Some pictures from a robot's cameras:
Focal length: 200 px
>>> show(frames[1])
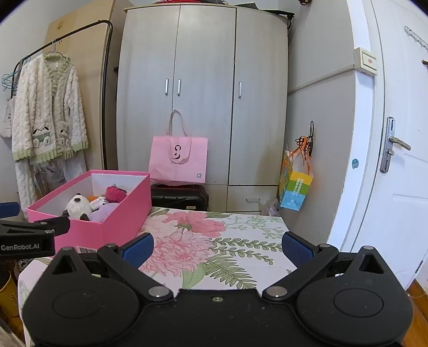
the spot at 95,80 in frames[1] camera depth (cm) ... 101.3
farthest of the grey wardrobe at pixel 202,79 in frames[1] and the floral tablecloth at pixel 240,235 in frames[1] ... grey wardrobe
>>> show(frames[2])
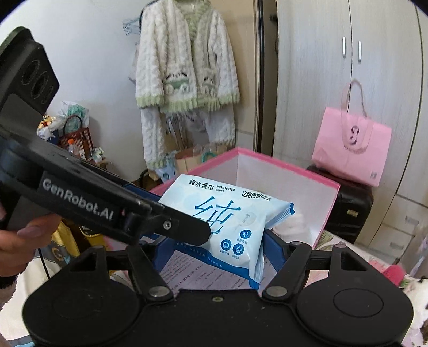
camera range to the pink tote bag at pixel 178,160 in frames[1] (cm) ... 105.0
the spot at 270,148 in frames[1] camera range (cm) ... 120.7
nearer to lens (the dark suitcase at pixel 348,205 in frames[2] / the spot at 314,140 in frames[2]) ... dark suitcase at pixel 348,205 in frames[2]
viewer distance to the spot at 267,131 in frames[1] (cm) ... 116.9
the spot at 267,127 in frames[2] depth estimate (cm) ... 115.8
